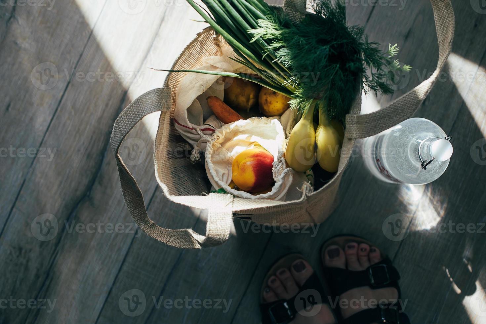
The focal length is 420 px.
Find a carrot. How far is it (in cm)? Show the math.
Pixel: (222, 110)
Edge pixels: (207, 98), (236, 120)
Size in the image = √((236 − 207)² + (120 − 98)²) = 36 px
Real size ≈ 6.7 cm
Depth = focal length × real size / size in the image = 420 × 6.7 / 36 = 78.2 cm
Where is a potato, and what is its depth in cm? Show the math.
Pixel: (240, 93)
Edge pixels: (224, 86), (257, 100)
Size in the image = √((257 − 224)² + (100 − 86)²) = 36 px
Real size ≈ 6.6 cm
Depth = focal length × real size / size in the image = 420 × 6.6 / 36 = 77.0 cm
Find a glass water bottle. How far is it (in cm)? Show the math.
Pixel: (409, 152)
Edge pixels: (363, 158), (451, 147)
Size in the image = √((451 − 363)² + (158 − 147)²) = 89 px
Real size ≈ 15.6 cm
Depth = focal length × real size / size in the image = 420 × 15.6 / 89 = 73.6 cm
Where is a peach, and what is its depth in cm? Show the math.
Pixel: (253, 170)
Edge pixels: (251, 192), (255, 147)
Size in the image = √((255 − 251)² + (192 − 147)²) = 45 px
Real size ≈ 7.6 cm
Depth = focal length × real size / size in the image = 420 × 7.6 / 45 = 70.9 cm
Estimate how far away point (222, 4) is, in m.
0.67
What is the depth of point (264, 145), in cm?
74.0
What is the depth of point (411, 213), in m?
0.91
